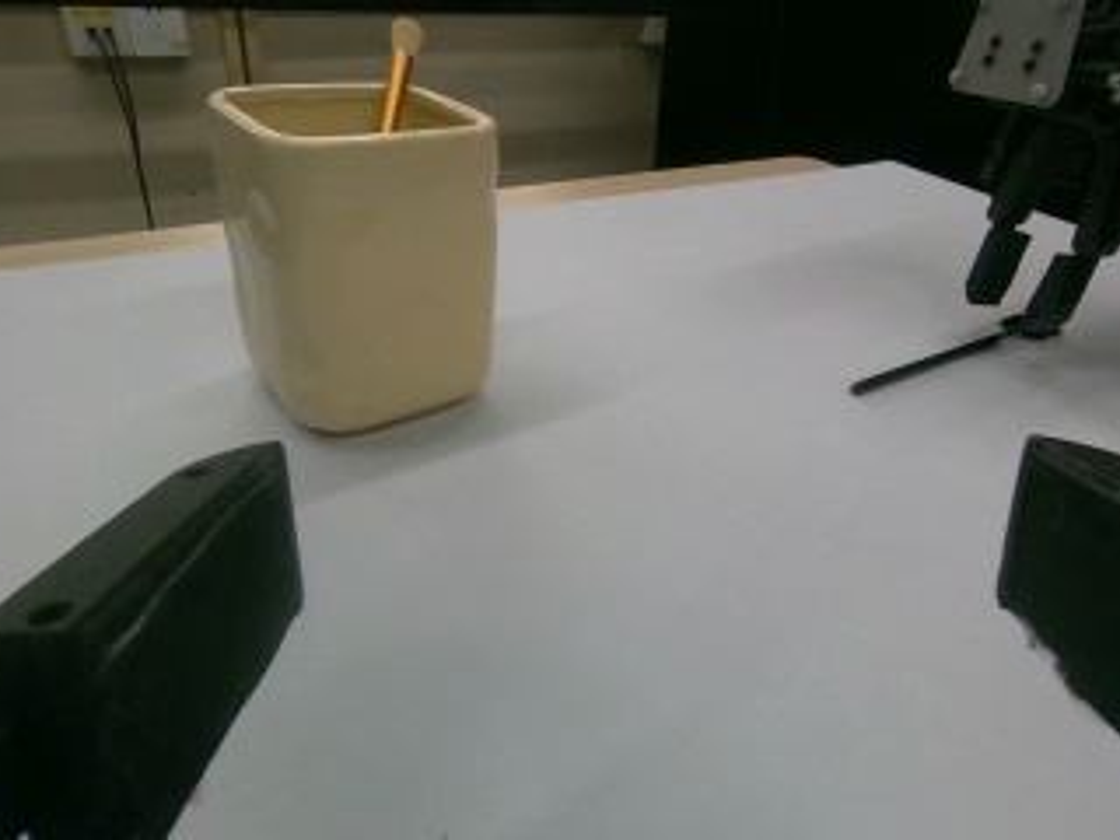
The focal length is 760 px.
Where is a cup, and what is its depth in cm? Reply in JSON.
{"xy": [358, 208], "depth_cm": 23.8}
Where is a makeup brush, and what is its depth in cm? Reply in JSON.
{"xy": [390, 113], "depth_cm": 29.5}
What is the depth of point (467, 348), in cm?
29.6
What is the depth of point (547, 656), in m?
0.211
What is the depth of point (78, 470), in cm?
26.0
